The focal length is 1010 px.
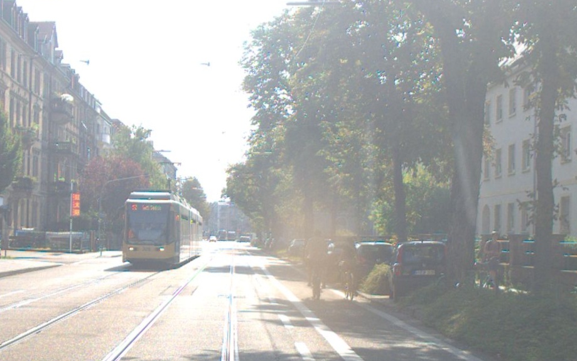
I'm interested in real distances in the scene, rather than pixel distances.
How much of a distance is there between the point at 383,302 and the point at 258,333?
10.8 m

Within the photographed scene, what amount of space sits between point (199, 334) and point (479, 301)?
4.88 m

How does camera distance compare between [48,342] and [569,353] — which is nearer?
[569,353]

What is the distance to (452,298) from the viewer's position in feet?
64.4

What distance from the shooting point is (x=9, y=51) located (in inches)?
2931

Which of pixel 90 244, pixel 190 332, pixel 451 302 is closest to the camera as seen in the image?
pixel 190 332

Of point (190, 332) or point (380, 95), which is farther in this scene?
point (380, 95)

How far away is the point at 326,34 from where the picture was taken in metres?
29.7

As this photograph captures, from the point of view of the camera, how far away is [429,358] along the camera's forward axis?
45.7ft

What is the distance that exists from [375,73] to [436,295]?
306 inches

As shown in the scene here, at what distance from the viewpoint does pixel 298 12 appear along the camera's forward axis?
1297 inches

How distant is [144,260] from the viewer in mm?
44492

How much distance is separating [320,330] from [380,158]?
1767 centimetres

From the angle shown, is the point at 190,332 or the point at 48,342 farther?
the point at 190,332

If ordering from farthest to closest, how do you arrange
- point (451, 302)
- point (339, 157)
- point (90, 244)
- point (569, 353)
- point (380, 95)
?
1. point (90, 244)
2. point (339, 157)
3. point (380, 95)
4. point (451, 302)
5. point (569, 353)

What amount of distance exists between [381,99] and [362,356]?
55.5 ft

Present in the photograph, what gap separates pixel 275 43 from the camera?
198 feet

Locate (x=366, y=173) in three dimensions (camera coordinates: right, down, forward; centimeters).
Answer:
(313, -26, 4134)

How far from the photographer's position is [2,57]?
237ft

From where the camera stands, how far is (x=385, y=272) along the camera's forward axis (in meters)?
31.0

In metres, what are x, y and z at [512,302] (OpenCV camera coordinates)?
(3.50, 1.82, 16.18)

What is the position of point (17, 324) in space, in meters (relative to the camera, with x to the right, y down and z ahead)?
(-4.54, 2.30, 16.64)

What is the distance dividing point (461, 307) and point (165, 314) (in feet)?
18.7
